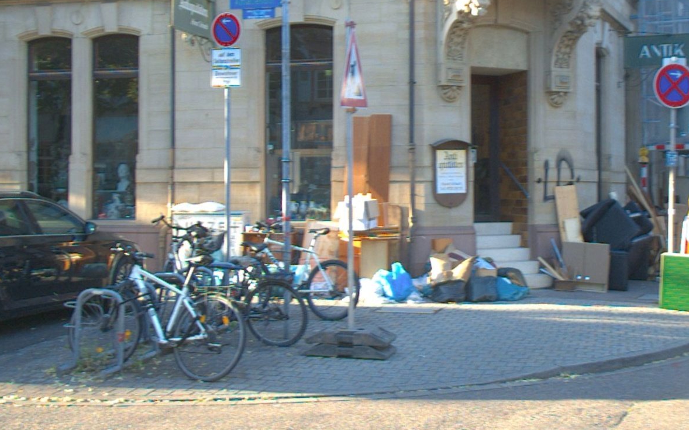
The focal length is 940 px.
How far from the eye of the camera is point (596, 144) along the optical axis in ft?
52.3

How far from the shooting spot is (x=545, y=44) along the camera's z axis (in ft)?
47.8

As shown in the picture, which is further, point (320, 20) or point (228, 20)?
point (320, 20)

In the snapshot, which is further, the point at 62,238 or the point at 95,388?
the point at 62,238

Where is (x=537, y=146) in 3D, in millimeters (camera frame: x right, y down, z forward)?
(3033, -1023, 14644)

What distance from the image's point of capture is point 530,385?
7.72 metres

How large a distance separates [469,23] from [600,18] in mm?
3994

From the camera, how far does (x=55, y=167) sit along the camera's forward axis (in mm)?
17295

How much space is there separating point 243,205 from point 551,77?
5.16 meters

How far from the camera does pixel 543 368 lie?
26.8 feet

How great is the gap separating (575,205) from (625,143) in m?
4.24

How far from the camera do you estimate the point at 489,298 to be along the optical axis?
12.6 metres

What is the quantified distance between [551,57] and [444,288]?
4.21 m

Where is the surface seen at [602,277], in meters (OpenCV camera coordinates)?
(3.92, 0.91, 14.16)

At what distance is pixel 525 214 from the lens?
588 inches

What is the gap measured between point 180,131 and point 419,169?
12.7 feet

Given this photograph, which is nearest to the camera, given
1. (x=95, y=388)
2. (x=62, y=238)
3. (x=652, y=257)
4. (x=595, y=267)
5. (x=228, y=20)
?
(x=95, y=388)

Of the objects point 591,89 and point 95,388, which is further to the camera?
point 591,89

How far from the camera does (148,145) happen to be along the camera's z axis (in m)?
15.4

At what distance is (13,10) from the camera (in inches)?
631

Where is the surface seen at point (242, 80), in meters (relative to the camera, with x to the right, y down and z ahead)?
(-1.28, -1.61, 11.94)

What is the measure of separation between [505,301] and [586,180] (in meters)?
3.55

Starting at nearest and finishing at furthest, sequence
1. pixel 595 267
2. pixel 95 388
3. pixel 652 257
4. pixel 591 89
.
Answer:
pixel 95 388 < pixel 595 267 < pixel 591 89 < pixel 652 257
